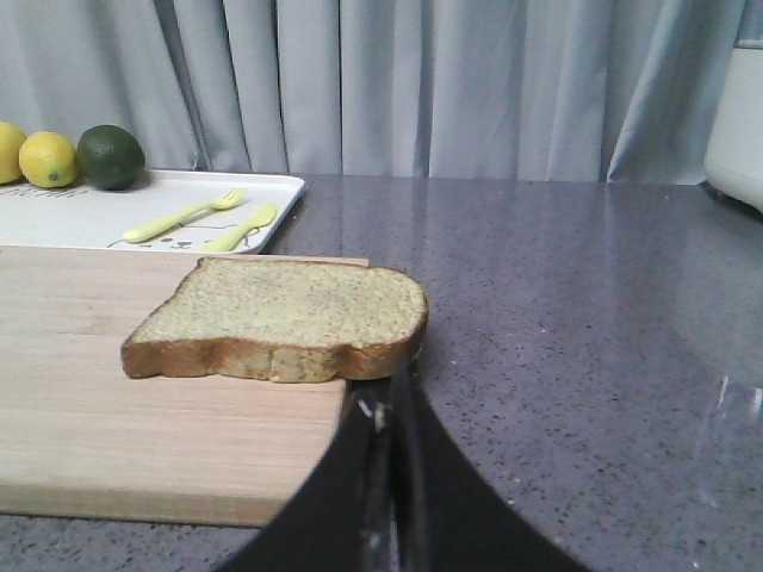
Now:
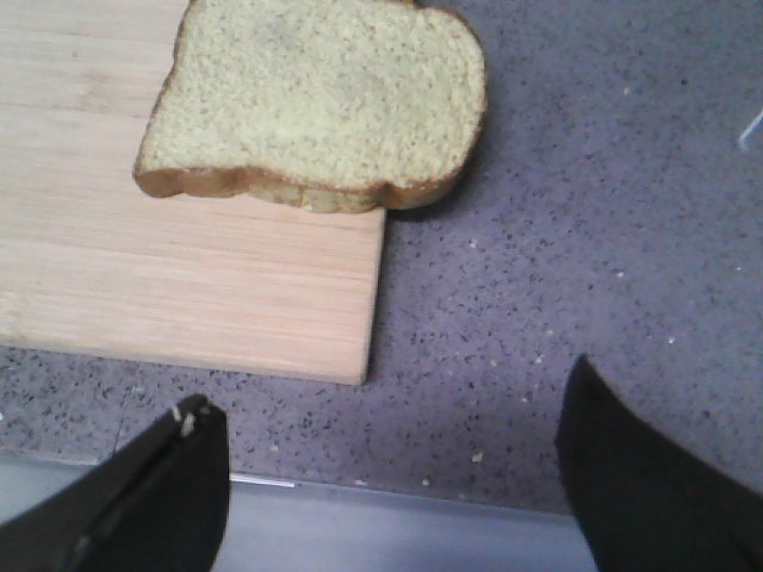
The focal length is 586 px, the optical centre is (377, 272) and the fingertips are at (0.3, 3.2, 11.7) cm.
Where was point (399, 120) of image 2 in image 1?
[356, 315]
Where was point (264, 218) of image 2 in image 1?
[233, 388]
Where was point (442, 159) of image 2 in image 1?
[394, 333]
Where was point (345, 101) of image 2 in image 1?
[312, 306]
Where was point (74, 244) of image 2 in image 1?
[45, 409]
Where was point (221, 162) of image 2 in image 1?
[202, 336]
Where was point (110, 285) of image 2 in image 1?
[70, 435]
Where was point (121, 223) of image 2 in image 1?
[96, 395]
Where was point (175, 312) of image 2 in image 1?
[130, 452]
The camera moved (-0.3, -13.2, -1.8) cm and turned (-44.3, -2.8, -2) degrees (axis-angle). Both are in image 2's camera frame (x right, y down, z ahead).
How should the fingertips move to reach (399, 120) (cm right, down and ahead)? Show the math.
Match in image 1: (356, 315)
Lens distortion: small
With the camera's turn undone = (356, 315) rotated by (44.3, 2.8, 2) degrees = (392, -222)
Disparity in y = -222 − 120 = -342 px
Pixels from centre = -222 − 272 = -494 px
Depth = (focal length × move down − pixels from centre × move ahead) / disparity = (586 × (-13.2) − (-494) × (-1.8)) / (-342) = (-7735.2 − 889.2) / (-342) = -8624.4 / (-342) = 25.2 cm
Right of the camera = (x − centre x) × depth / focal length = (399 − 377) × 25.2 / 586 = 0.9 cm
Down from the camera = (y − centre y) × depth / focal length = (120 − 272) × 25.2 / 586 = -6.5 cm
From the fingertips = (right, down, depth) − fingertips = (0.9, -6.5, 25.2) − (0.3, 3.2, 11.7) = (0.6, -9.7, 13.5) cm
Would closing now pinch that exact spot? no
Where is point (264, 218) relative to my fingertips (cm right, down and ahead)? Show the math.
Match in image 1: (233, 388)
Lens distortion: small
With the camera's turn undone = (233, 388) rotated by (44.3, 2.8, 2) degrees = (247, -115)
Disparity in y = -115 − 218 = -333 px
Pixels from centre = -115 − 272 = -387 px
Depth = (focal length × move down − pixels from centre × move ahead) / disparity = (586 × (-13.2) − (-387) × (-1.8)) / (-333) = (-7735.2 − 696.6) / (-333) = -8431.8 / (-333) = 25.3 cm
Right of the camera = (x − centre x) × depth / focal length = (264 − 377) × 25.3 / 586 = -4.9 cm
Down from the camera = (y − centre y) × depth / focal length = (218 − 272) × 25.3 / 586 = -2.3 cm
From the fingertips = (right, down, depth) − fingertips = (-4.9, -2.3, 25.3) − (0.3, 3.2, 11.7) = (-5.2, -5.5, 13.6) cm
Would closing now pinch that exact spot? no
